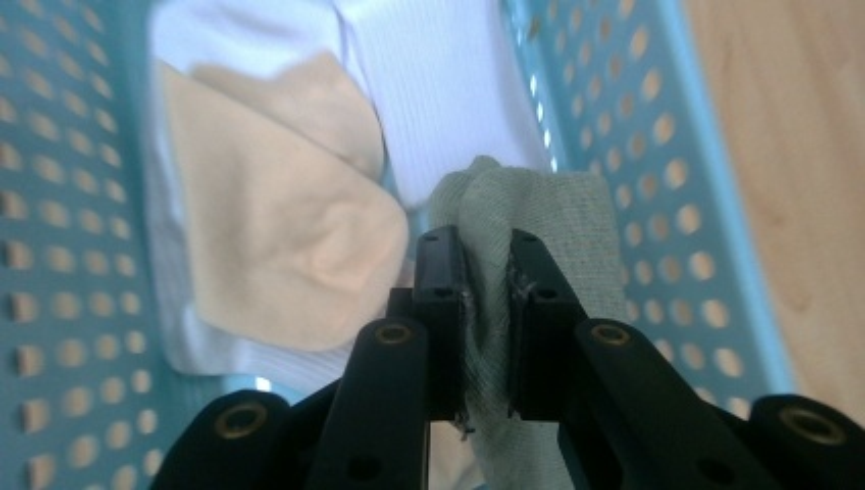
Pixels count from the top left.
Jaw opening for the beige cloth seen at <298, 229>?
About 0.073 m

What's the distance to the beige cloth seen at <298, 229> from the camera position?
About 0.180 m

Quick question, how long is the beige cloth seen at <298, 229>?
About 0.114 m

